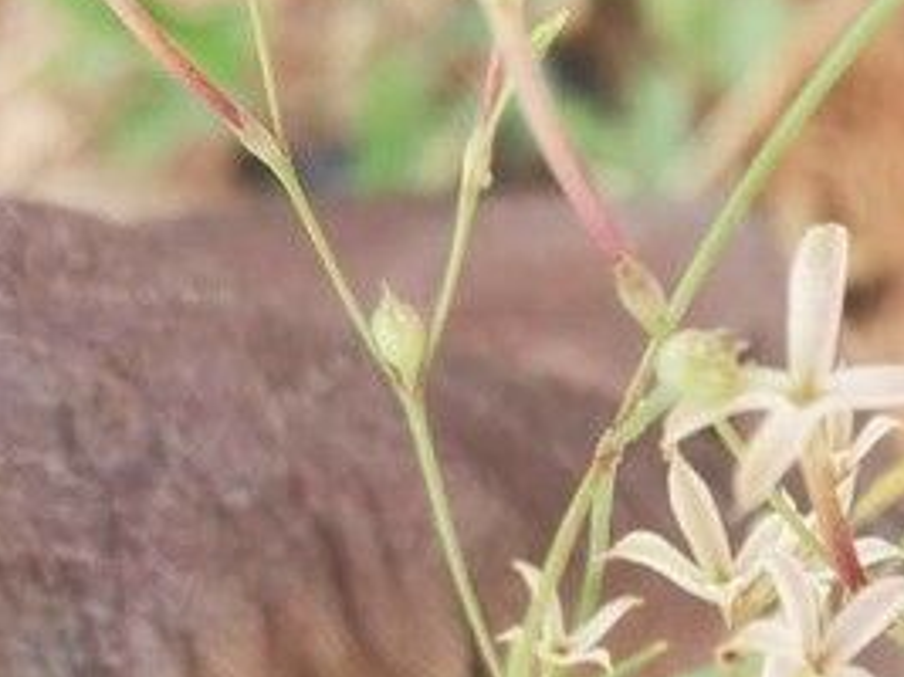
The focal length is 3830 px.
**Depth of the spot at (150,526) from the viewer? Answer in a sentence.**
That's 309 millimeters.

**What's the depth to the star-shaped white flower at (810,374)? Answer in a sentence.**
I'd say 215 millimeters.

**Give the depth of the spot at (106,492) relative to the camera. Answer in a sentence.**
Its depth is about 305 millimeters.

